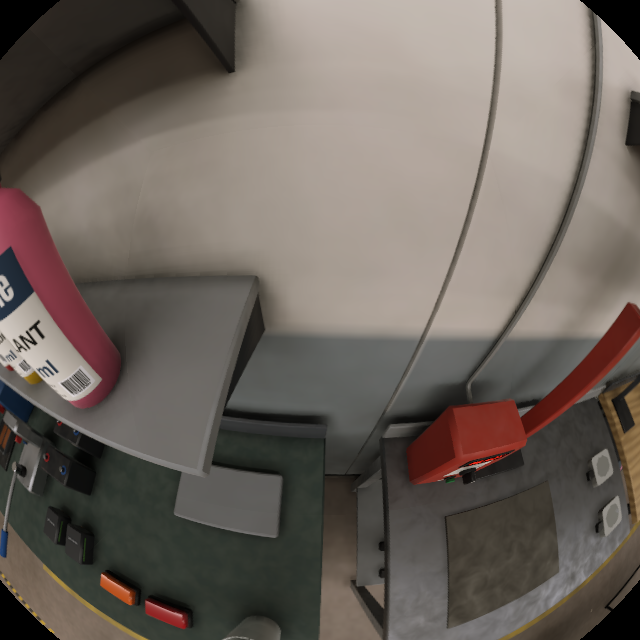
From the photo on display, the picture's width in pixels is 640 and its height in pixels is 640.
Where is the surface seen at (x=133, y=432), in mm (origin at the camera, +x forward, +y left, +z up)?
(145, 149, -90)

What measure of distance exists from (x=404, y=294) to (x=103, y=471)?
904 mm

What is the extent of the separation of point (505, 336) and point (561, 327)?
183mm

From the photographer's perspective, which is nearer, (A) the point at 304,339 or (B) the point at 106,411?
(B) the point at 106,411

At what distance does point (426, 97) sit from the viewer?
5.73 inches

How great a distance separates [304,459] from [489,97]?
28.92 inches

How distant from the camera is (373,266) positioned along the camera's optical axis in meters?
0.284

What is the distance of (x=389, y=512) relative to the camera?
0.450 metres

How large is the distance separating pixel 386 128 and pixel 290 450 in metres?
0.657

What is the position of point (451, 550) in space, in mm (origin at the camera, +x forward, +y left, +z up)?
(349, -314, -551)

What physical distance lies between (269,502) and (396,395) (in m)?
0.378

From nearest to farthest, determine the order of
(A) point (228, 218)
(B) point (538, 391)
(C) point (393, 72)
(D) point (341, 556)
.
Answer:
(C) point (393, 72), (A) point (228, 218), (B) point (538, 391), (D) point (341, 556)

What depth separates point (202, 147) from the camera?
185 millimetres

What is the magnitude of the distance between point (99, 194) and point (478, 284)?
52.3 cm

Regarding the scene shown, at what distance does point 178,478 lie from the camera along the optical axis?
48.1 cm

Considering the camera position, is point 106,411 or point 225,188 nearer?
point 106,411

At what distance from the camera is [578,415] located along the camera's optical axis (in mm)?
549

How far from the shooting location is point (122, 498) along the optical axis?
1.308ft

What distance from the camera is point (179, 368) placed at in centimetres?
19.3

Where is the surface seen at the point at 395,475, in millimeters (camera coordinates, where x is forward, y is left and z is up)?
(519, -189, -390)

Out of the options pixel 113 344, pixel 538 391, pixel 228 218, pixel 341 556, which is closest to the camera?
pixel 113 344

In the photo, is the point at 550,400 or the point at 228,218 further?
the point at 550,400

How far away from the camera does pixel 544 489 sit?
0.398m
